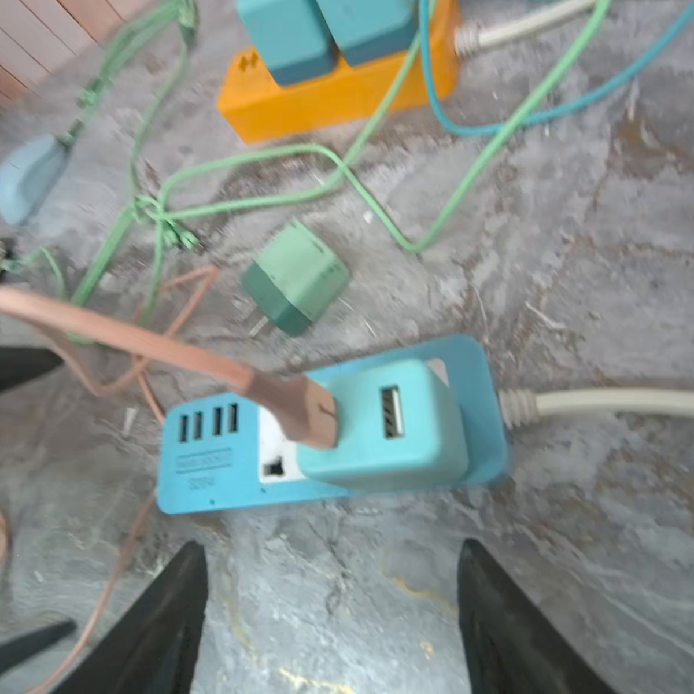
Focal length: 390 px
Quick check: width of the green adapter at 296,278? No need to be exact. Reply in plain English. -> About 0.05 m across.
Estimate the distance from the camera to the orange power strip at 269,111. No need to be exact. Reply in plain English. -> It's roughly 0.26 m from the lens.
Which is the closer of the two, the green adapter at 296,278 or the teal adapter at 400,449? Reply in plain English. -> Should be the teal adapter.
